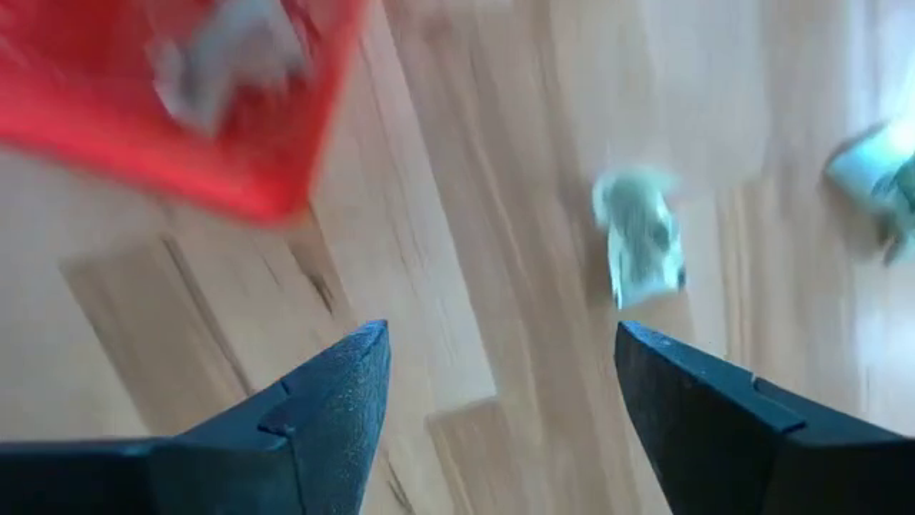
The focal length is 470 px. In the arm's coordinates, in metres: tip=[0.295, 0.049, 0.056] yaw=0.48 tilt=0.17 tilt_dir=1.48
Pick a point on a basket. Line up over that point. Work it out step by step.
Basket: at (83, 113)
Spot straight below the gripper: (474, 266)
Offset right in the picture ~ -0.109 m
Offset up in the picture ~ 0.053 m
Picture right, in the arm's axes = (cos(yaw), sin(yaw)) = (cos(0.48), sin(0.48)) = (0.887, 0.462)
Picture up, in the arm's axes = (-sin(yaw), cos(yaw)) = (-0.462, 0.887)
Move = offset right * picture right + offset up * picture up = -0.109 * (0.887, 0.462) + 0.053 * (-0.462, 0.887) = (-0.121, -0.003) m
Goal = tip + move = (0.295, 0.049) + (-0.121, -0.003) = (0.174, 0.046) m
Length of the move = sqrt((-0.121)**2 + (-0.003)**2) = 0.121 m
Lined up before moving (within 0.02 m)? 0.121 >= 0.02, so no
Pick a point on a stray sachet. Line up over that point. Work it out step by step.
Stray sachet: at (634, 215)
Spot straight below the gripper: (474, 266)
Offset right in the picture ~ 0.061 m
Offset up in the picture ~ 0.020 m
Picture right, in the arm's axes = (cos(yaw), sin(yaw)) = (cos(0.48), sin(0.48)) = (0.887, 0.462)
Picture up, in the arm's axes = (-sin(yaw), cos(yaw)) = (-0.462, 0.887)
Move = offset right * picture right + offset up * picture up = 0.061 * (0.887, 0.462) + 0.020 * (-0.462, 0.887) = (0.045, 0.046) m
Goal = tip + move = (0.295, 0.049) + (0.045, 0.046) = (0.340, 0.095) m
Length of the move = sqrt(0.045**2 + 0.046**2) = 0.064 m
Lined up before moving (within 0.02 m)? 0.064 >= 0.02, so no
